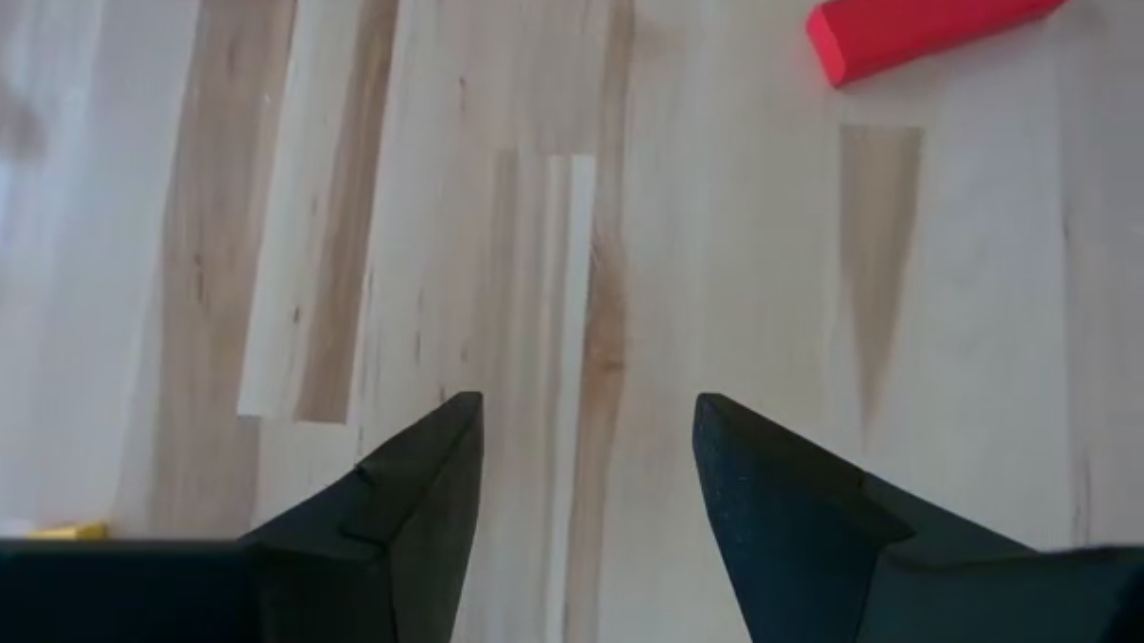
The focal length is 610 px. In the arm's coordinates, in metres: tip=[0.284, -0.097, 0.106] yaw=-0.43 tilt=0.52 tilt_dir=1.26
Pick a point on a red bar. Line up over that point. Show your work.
Red bar: at (931, 10)
Going straight down, the gripper lands at: (593, 423)
Error right in the image ≈ 0.127 m
Error up in the image ≈ 0.151 m
Image right, in the arm's axes = (cos(yaw), sin(yaw)) = (cos(-0.43), sin(-0.43)) = (0.909, -0.417)
Image up, in the arm's axes = (-sin(yaw), cos(yaw)) = (0.417, 0.909)
Move = error right × image right + error up × image up = 0.127 × (0.909, -0.417) + 0.151 × (0.417, 0.909) = (0.178, 0.084) m
New position = tip + move = (0.284, -0.097) + (0.178, 0.084) = (0.462, -0.013) m
Length of the move = √(0.178² + 0.084²) = 0.197 m
Lined up before the move (within 0.02 m)? 0.197 ≥ 0.02, so no
